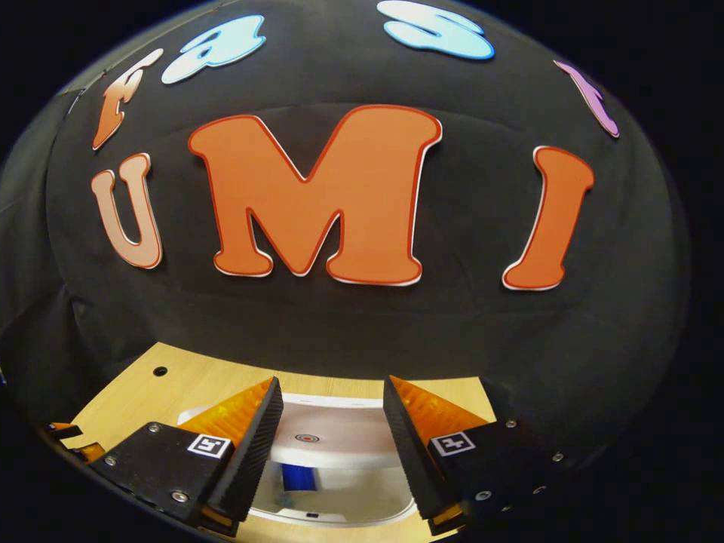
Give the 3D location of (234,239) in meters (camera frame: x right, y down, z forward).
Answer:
(-0.193, -0.058, 0.330)

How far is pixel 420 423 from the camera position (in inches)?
3.51

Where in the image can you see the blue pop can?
(297, 477)

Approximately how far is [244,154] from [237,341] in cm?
44.7

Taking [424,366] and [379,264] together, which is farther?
[424,366]

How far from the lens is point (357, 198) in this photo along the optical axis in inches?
11.66

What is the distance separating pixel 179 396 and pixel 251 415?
1.973 feet

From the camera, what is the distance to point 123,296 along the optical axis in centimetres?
44.6

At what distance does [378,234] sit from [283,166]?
162 millimetres

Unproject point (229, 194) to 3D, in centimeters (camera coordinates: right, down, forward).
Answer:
(-18.3, -12.7, 28.9)

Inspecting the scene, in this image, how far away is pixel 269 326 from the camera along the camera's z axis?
44.2 cm

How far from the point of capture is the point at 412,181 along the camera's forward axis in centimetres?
28.4

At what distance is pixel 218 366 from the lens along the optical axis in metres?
0.549

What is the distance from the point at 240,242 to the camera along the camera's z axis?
33.3cm

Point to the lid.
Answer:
[327,437]

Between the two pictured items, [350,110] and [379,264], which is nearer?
[350,110]

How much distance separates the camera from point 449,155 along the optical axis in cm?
27.2

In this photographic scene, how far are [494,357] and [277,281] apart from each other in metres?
0.517
